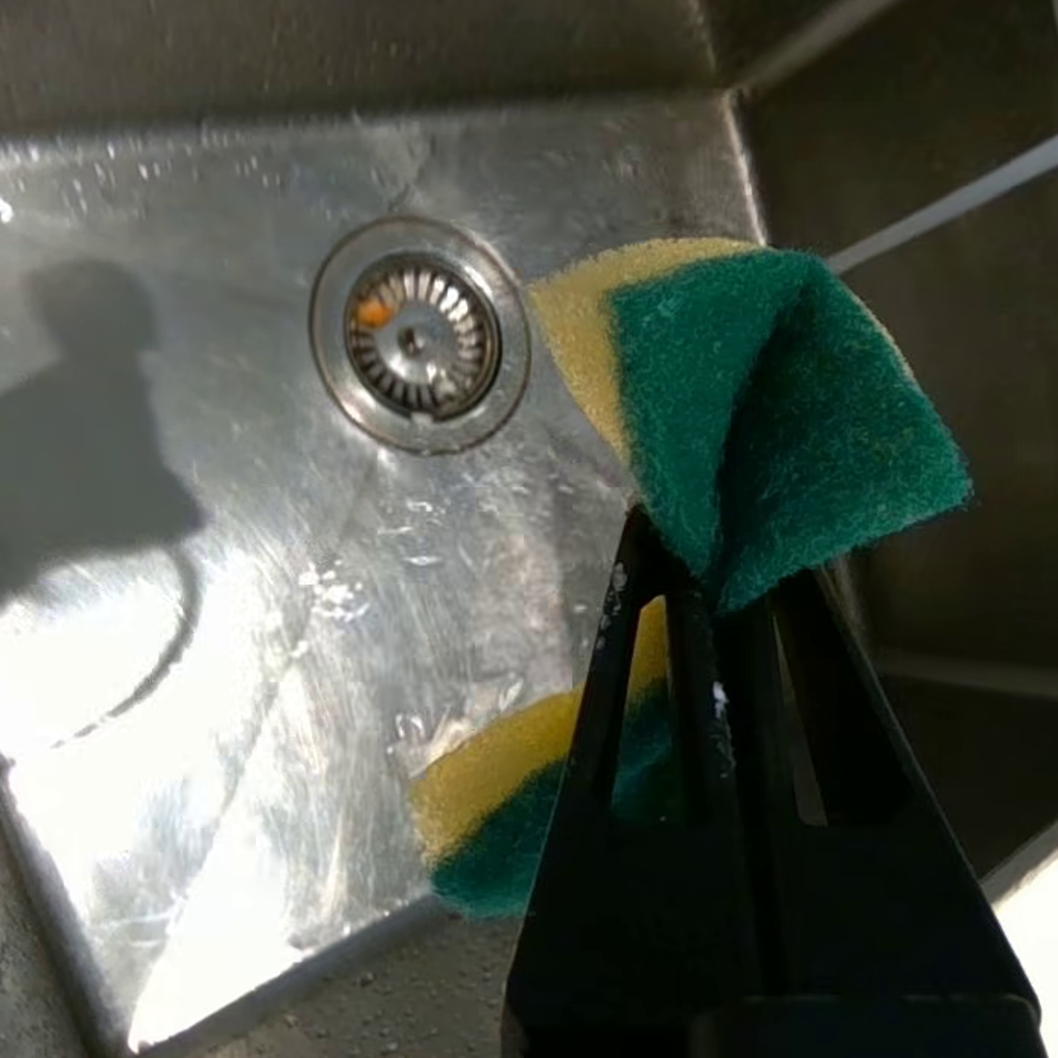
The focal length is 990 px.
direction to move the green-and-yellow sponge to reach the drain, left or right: left
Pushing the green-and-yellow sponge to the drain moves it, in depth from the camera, farther
